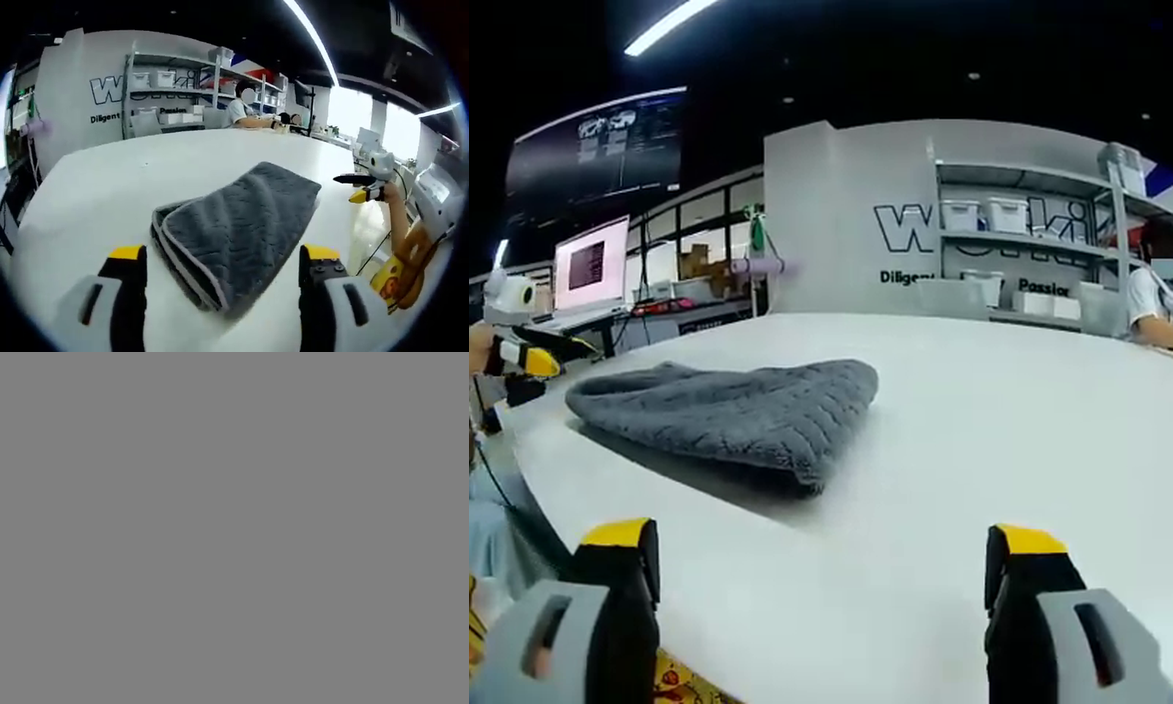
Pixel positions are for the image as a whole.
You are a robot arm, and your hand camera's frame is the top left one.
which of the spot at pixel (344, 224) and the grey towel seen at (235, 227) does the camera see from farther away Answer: the spot at pixel (344, 224)
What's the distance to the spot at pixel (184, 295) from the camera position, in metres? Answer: roughly 0.138 m
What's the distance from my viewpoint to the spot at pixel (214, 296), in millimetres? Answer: roughly 115 mm
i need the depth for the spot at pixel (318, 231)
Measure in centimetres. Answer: roughly 25.7 cm
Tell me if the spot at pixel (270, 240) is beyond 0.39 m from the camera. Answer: no
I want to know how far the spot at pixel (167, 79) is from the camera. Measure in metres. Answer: roughly 1.786 m
